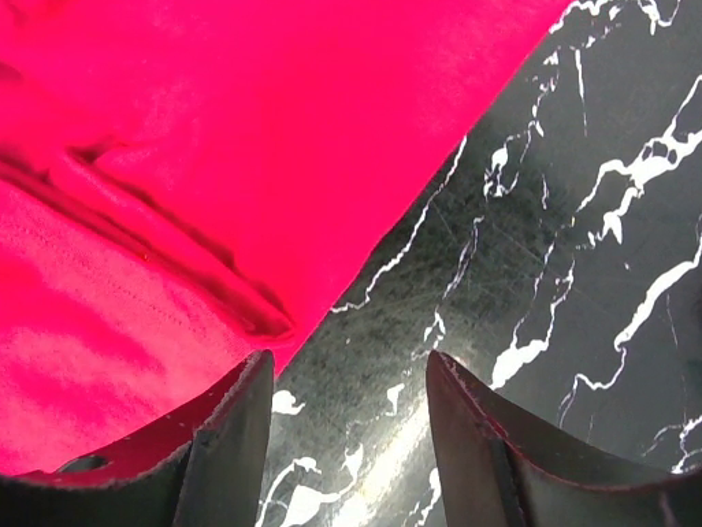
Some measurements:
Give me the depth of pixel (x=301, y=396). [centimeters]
Approximately 21.8 cm
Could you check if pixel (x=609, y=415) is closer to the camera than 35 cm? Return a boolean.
True
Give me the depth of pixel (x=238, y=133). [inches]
Approximately 7.5 in
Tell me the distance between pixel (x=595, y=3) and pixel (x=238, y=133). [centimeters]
Approximately 14.5 cm
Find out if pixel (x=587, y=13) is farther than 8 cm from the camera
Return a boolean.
True
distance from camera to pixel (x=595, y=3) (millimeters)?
Approximately 209 mm
